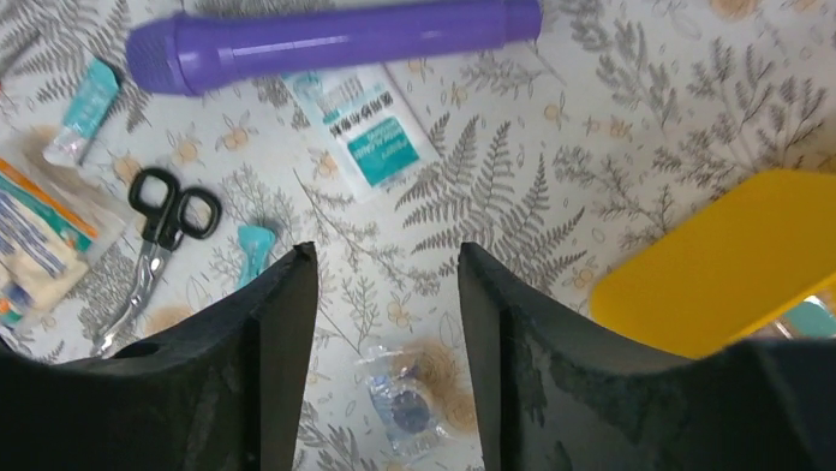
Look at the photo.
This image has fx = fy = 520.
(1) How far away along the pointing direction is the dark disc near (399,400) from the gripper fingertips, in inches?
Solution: 1.3 inches
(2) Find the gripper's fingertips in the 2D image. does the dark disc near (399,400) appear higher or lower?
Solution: lower
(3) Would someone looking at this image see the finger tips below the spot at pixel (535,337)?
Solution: no
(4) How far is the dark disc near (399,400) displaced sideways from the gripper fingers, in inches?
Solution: 0.3 inches right
